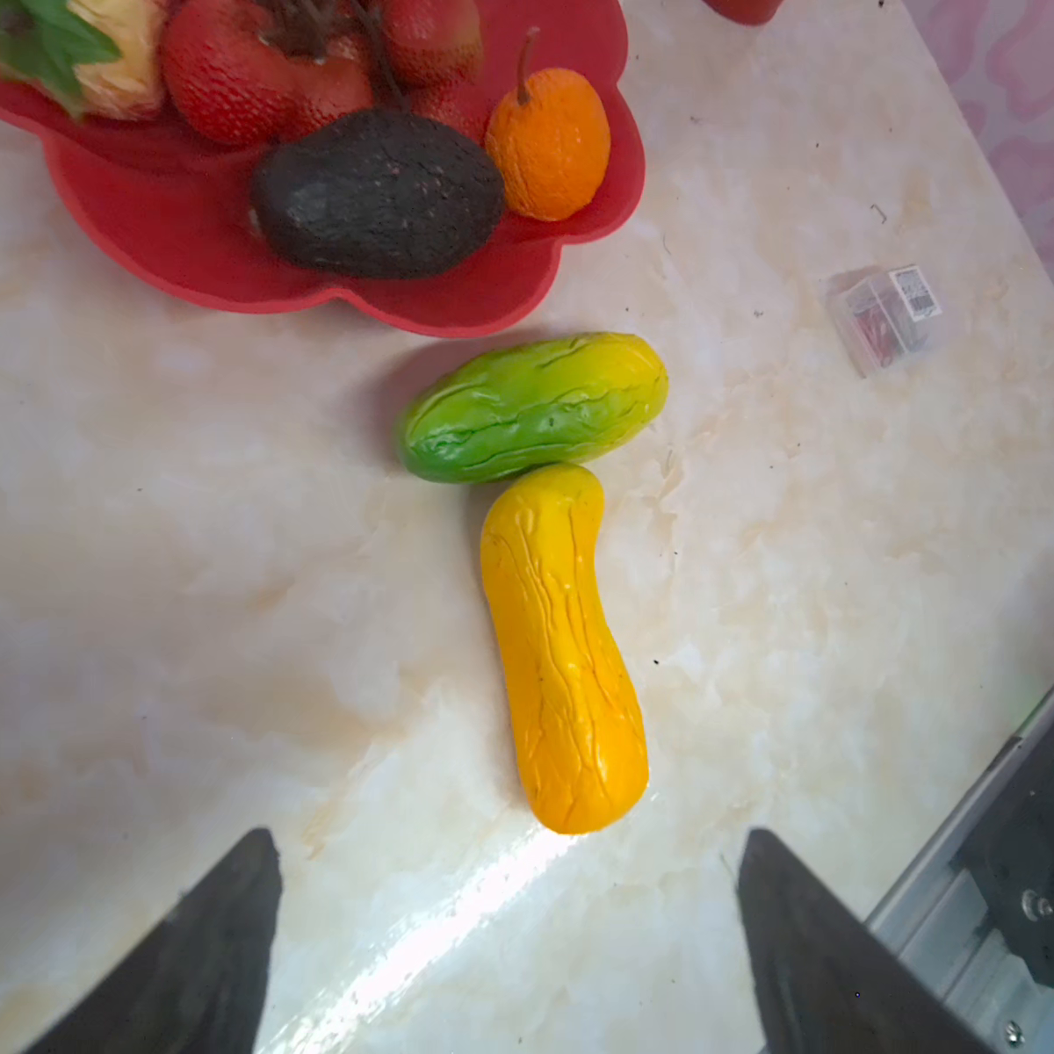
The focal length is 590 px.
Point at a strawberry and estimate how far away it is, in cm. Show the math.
Position in the image: (435, 49)
Endpoints: (385, 43), (481, 43)
Span in the image = 481 - 385 = 96 px
True span ≈ 3.6 cm
Distance = focal length · true span / span in the image = 590 · 3.6 / 96 = 22.1 cm
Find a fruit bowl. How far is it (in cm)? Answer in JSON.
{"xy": [148, 184], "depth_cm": 19.6}
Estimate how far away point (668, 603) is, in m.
0.263
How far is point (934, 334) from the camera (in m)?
0.384
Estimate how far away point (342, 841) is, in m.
0.195
